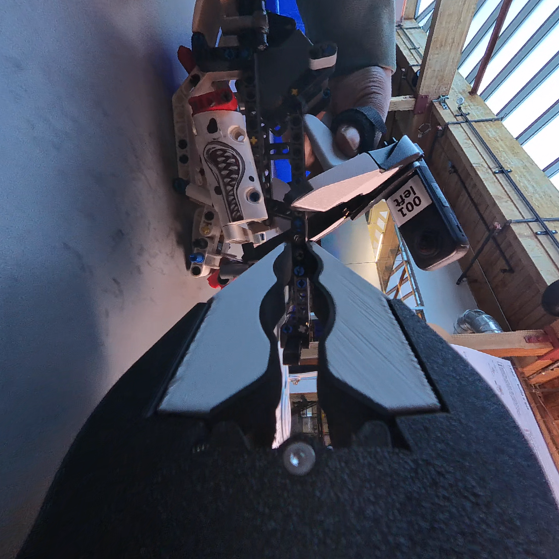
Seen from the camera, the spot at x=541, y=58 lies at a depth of 4.10 meters.
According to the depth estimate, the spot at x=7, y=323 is 0.08 meters from the camera.
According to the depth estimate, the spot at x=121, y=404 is 0.07 meters from the camera.
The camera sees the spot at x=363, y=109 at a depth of 0.20 meters.
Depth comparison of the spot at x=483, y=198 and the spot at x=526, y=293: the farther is the spot at x=483, y=198.
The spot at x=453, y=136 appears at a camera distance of 4.38 meters.
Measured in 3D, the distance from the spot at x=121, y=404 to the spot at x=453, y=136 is 5.70 meters.
